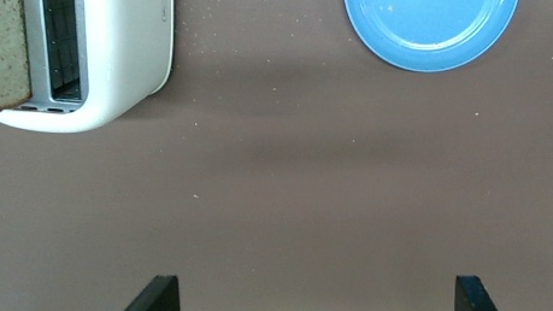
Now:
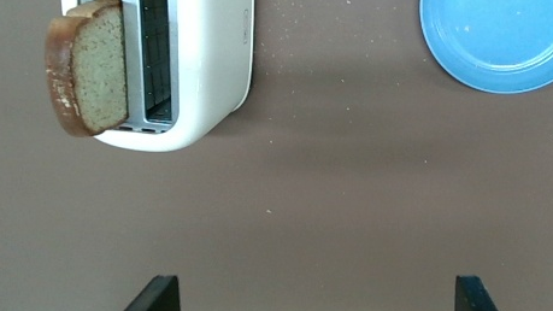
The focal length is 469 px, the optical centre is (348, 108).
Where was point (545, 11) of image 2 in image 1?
out of view
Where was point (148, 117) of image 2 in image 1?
[55, 96]
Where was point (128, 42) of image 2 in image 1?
[28, 16]
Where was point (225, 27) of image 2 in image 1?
[140, 2]
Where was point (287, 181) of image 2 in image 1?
[214, 165]
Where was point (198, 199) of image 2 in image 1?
[119, 187]
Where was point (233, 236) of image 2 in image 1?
[158, 224]
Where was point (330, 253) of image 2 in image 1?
[261, 237]
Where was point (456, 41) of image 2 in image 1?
[380, 21]
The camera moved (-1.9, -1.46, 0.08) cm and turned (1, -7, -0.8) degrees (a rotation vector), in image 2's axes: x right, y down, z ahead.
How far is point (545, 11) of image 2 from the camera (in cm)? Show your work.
Match in image 1: out of view, so can't triangulate
Depth ≈ 51.8 cm
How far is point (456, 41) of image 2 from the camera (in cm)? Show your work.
Match in image 1: (380, 21)
Lens distortion: small
With the camera's turn undone = (380, 21) rotated by (-1, 7, 0.8) degrees = (439, 29)
Parallax in x = 439 - 456 = -17 px
Pixels from centre = 439 - 348 = 91 px
Depth = (focal length · move right - pixels from centre · move ahead) / parallax = (469 · (-1.9) - 91 · 0.08) / (-17) = (-891.1 - 7.28) / (-17) = -898.38 / (-17) = 52.8 cm
